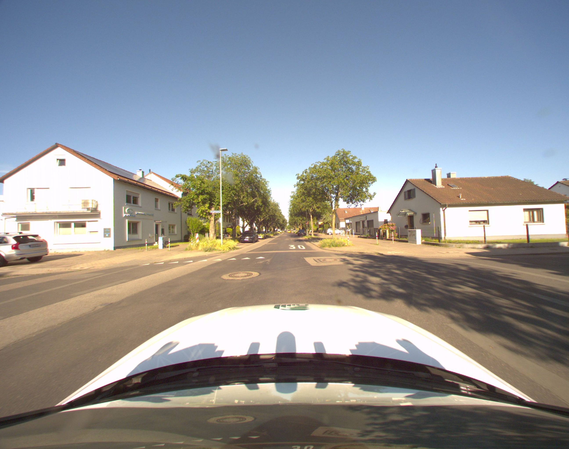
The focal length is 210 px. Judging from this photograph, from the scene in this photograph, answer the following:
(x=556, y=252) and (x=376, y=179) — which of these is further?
(x=376, y=179)

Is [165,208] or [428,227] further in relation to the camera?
[165,208]

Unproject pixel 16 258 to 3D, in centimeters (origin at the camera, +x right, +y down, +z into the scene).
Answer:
(-1492, 190, 1167)

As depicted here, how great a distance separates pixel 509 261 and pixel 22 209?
31984mm

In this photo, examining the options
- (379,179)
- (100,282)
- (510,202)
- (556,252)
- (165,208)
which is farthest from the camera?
(165,208)

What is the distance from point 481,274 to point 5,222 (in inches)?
1224

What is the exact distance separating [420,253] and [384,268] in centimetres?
551

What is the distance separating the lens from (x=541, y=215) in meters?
17.6

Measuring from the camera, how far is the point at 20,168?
17525 millimetres

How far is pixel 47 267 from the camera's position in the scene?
11.1 metres

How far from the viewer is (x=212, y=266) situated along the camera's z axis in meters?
9.04

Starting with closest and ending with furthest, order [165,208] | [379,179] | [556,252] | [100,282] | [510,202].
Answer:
1. [100,282]
2. [556,252]
3. [379,179]
4. [510,202]
5. [165,208]

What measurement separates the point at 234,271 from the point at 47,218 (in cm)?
2071

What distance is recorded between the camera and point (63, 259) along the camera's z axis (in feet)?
46.0

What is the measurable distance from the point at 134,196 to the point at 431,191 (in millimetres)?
28090

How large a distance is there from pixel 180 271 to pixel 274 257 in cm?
466

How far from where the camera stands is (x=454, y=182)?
2080cm

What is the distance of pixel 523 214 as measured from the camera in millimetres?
17386

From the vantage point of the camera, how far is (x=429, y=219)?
18.9 meters

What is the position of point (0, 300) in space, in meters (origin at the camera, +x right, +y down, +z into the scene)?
(-7.22, 1.92, 5.35)

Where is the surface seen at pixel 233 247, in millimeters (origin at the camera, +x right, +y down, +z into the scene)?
(-4579, 1987, 17874)

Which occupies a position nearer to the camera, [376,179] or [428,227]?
[376,179]

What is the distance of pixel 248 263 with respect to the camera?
9523mm
